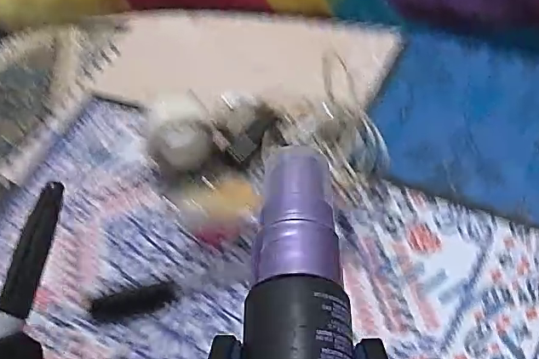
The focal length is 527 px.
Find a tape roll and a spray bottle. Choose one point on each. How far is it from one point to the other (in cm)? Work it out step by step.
Tape roll: pixel (179, 142), depth ≈ 26.8 cm
Spray bottle: pixel (302, 328), depth ≈ 11.2 cm
Offset across the image ≈ 9.0 cm
Depth offset = 26.8 - 11.2 = 15.6 cm
Straight-line distance = sqrt(offset across the image^2 + depth offset^2) = sqrt(9.0^2 + 15.6^2) = 18.0 cm
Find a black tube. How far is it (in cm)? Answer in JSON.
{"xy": [134, 300], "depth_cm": 24.4}
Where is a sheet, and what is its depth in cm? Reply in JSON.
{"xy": [477, 277], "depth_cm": 21.1}
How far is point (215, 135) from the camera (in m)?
0.28
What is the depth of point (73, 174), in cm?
31.0
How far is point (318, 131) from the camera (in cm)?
27.3
